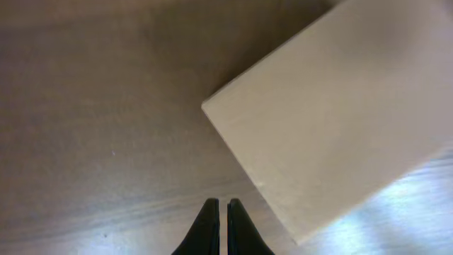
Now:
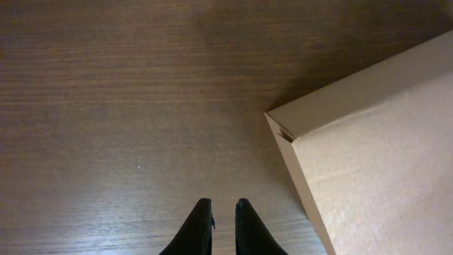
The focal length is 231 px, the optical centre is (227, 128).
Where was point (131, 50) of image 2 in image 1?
[96, 59]
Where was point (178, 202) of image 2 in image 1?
[149, 179]
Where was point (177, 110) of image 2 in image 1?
[138, 103]
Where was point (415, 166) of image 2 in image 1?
[293, 114]
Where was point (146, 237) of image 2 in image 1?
[126, 212]
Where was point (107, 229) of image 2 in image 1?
[93, 210]
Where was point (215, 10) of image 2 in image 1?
[158, 22]
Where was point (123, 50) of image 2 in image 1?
[89, 60]
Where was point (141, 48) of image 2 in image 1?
[104, 57]
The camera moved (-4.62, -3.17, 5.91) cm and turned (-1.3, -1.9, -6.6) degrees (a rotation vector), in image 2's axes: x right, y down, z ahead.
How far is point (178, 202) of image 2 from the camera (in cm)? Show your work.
In image 1: (149, 179)
Lens distortion: small
Corrected for the turn = (149, 179) rotated by (1.3, 1.9, 6.6) degrees = (153, 164)
Parallax in y = 164 − 202 = -38 px
Pixels from centre = 164 − 128 = 36 px
Depth = (focal length × move down − pixels from centre × move ahead) ÷ parallax = (231 × (-3.17) − 36 × 5.91) ÷ (-38) = (-732.27 − 212.76) ÷ (-38) = -945.03 ÷ (-38) = 24.9 cm
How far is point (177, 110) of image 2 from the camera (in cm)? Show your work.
In image 1: (138, 103)
Lens distortion: small
Corrected for the turn = (138, 103) rotated by (1.3, 1.9, 6.6) degrees = (150, 88)
Parallax in x = 150 − 177 = -27 px
Pixels from centre = 150 − 227 = -77 px
Depth = (focal length × move right − pixels from centre × move ahead) ÷ parallax = (231 × (-4.62) − (-77) × 5.91) ÷ (-27) = (-1067.22 − (-455.07)) ÷ (-27) = -612.15 ÷ (-27) = 22.7 cm
